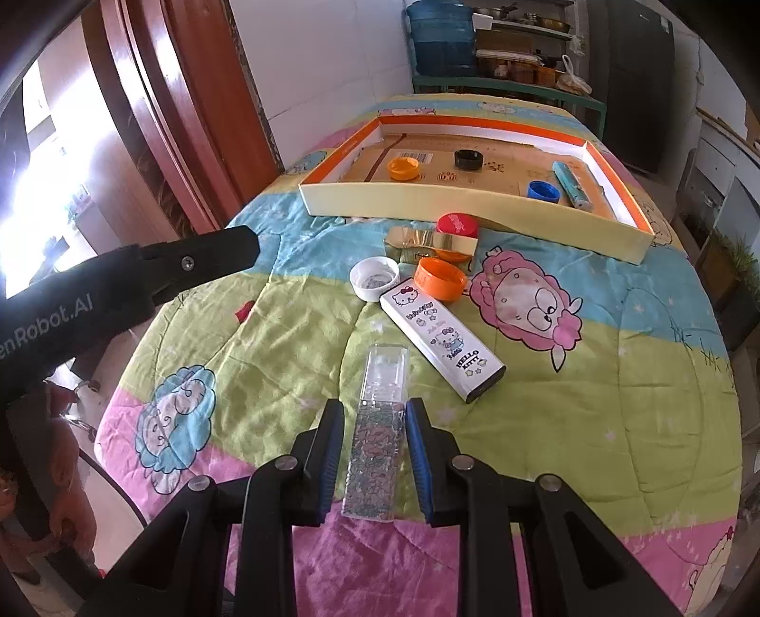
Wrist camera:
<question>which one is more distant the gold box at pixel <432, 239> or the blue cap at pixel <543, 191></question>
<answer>blue cap</answer>
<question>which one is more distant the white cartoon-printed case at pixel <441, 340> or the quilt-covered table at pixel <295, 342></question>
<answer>quilt-covered table</answer>
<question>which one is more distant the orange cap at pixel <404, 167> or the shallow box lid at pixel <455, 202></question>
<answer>orange cap</answer>
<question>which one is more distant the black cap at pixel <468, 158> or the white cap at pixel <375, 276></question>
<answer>black cap</answer>
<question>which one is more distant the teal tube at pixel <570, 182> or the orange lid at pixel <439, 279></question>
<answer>teal tube</answer>
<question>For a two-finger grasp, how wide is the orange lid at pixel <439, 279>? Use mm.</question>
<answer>29</answer>
